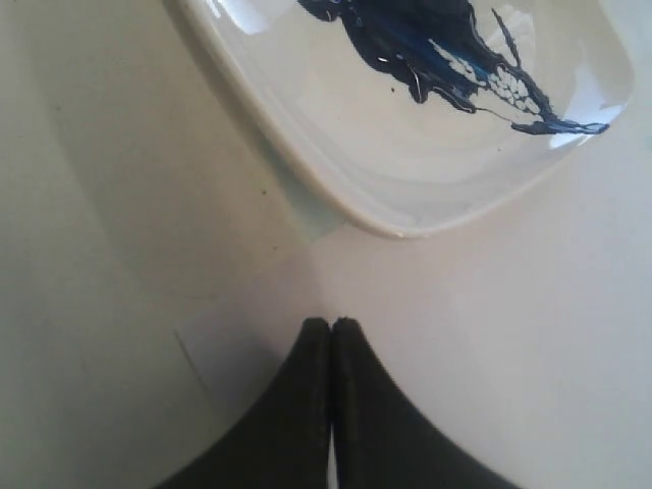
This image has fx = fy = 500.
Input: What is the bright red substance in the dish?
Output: It's dark blue-black, not red.
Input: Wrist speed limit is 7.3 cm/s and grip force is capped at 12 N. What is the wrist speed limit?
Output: The wrist speed limit is 7.3 cm/s.
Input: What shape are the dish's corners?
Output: The dish's visible corners are rounded.
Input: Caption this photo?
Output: A gripper points toward a pale dish holding a glossy, dark smear.
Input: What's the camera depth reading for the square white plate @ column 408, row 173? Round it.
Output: 14 centimetres
